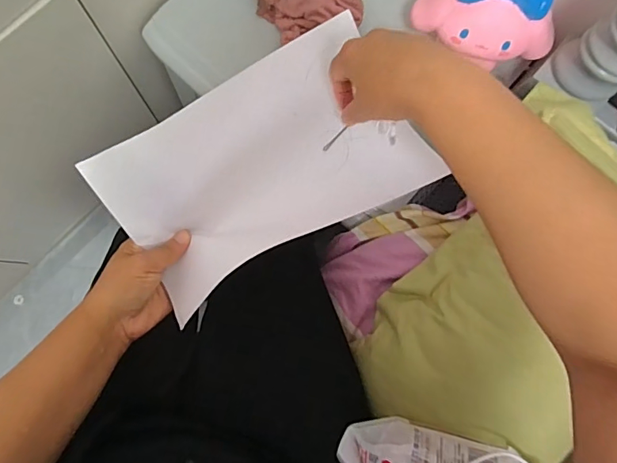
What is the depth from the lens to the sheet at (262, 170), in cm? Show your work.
Edges: (90, 188), (358, 34)
Real size parallel to the image plane ≈ 29.9 cm
Apparent size = √((358 − 90)² + (188 − 34)²) = 309 px
Focal length ≈ 450 px
Depth = focal length × real size / apparent size = 450 × 29.9 / 309 = 43.5 cm
